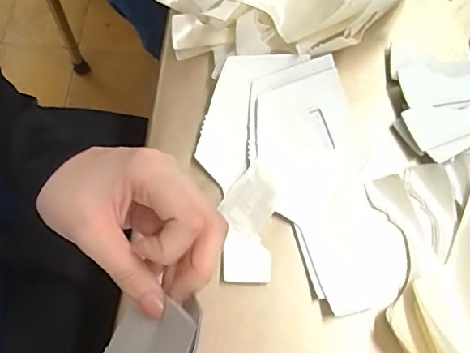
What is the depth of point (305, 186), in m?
0.364
